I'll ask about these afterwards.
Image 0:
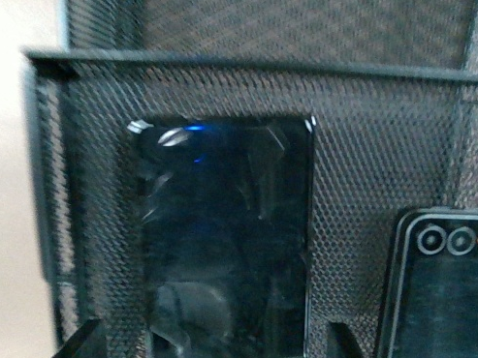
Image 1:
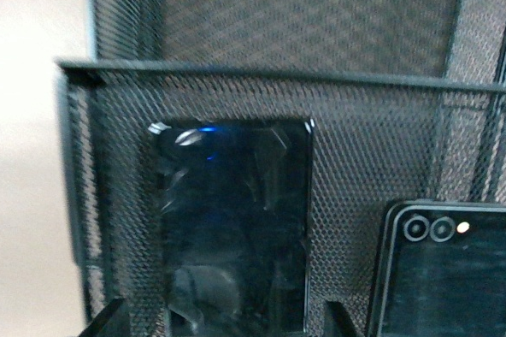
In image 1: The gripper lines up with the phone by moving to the right.
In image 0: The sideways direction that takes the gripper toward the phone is right.
